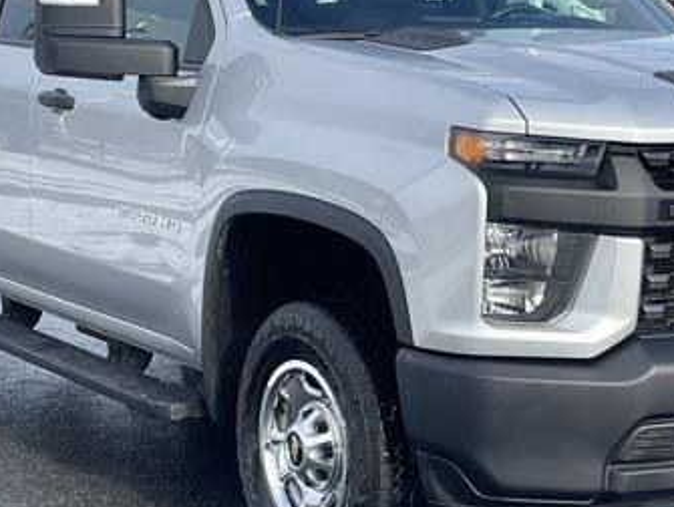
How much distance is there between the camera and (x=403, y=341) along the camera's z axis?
461 cm

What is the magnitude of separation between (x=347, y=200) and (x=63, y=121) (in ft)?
5.42

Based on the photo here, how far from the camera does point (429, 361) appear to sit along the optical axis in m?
4.51

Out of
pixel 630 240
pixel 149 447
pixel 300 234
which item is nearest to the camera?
pixel 630 240

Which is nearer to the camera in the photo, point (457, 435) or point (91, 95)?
point (457, 435)

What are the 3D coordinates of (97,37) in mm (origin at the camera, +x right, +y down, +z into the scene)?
(-691, -625, 5417)

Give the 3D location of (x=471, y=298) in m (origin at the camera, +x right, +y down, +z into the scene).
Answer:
(0.32, 0.11, 4.42)

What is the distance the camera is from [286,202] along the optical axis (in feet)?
16.5

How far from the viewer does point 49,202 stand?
6.28 m

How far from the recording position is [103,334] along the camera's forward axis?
623 centimetres

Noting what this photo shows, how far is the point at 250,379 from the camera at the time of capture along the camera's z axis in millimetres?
5300

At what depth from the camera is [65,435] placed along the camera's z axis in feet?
23.3

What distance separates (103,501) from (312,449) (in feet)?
4.27

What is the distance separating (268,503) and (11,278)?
184cm

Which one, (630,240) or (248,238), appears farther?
(248,238)

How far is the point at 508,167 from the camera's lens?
4.42 metres

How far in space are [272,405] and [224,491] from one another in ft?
3.51

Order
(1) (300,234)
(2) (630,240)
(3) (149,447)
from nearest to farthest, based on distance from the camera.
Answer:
(2) (630,240) → (1) (300,234) → (3) (149,447)

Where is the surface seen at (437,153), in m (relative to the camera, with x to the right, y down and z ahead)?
(0.24, -0.24, 4.51)

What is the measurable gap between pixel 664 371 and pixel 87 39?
2020 millimetres

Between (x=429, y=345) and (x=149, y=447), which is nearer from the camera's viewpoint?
(x=429, y=345)

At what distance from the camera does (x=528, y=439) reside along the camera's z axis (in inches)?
173

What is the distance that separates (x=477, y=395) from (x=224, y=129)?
1.34 metres
